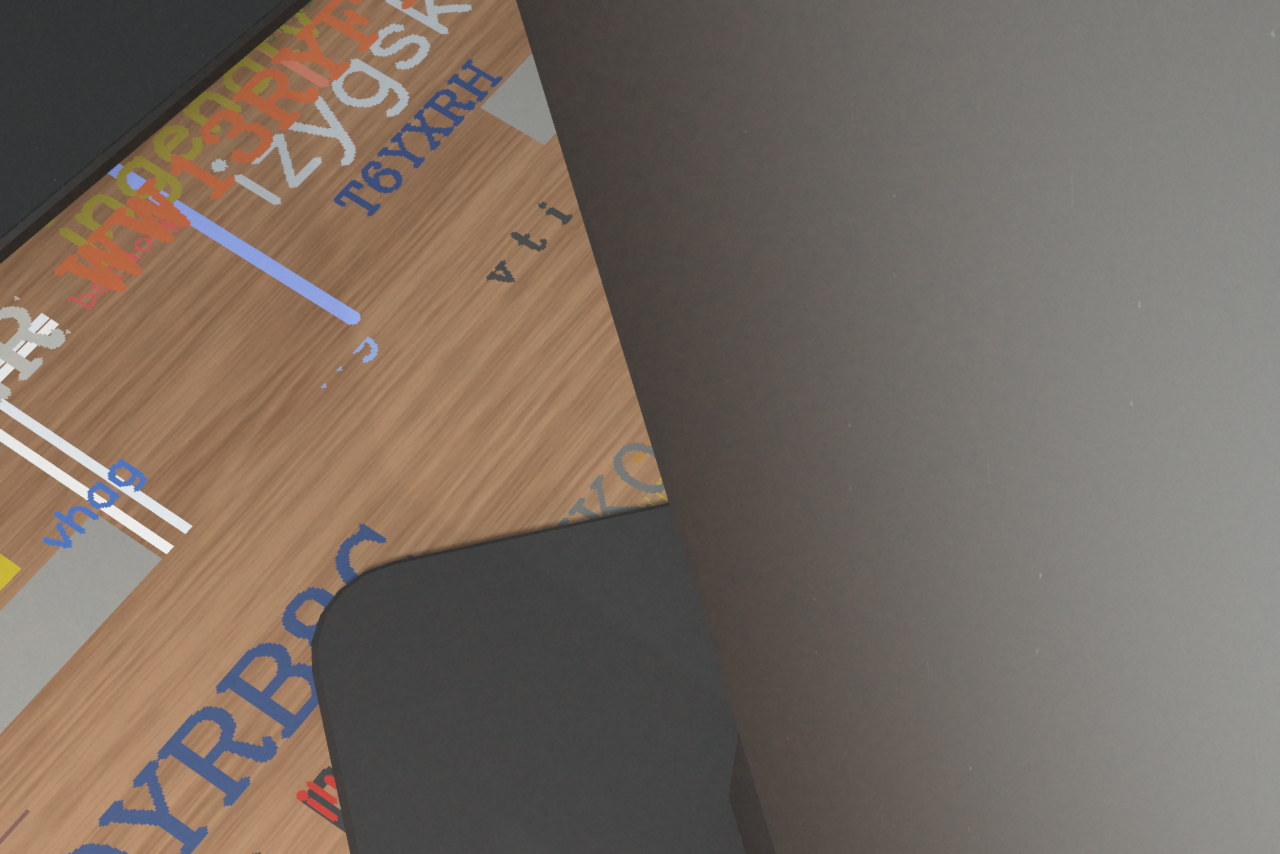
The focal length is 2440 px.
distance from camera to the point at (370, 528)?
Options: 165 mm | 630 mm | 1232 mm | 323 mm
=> 630 mm
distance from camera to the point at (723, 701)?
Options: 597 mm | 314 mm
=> 597 mm
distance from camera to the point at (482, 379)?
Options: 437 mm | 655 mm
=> 655 mm
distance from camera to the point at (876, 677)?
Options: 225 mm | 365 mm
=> 365 mm
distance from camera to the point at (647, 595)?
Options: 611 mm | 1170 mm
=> 611 mm
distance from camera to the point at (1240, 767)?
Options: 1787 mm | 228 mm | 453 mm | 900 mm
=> 228 mm
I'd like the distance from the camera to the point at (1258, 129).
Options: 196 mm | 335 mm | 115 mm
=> 196 mm
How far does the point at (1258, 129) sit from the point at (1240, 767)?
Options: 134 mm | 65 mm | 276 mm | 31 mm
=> 65 mm
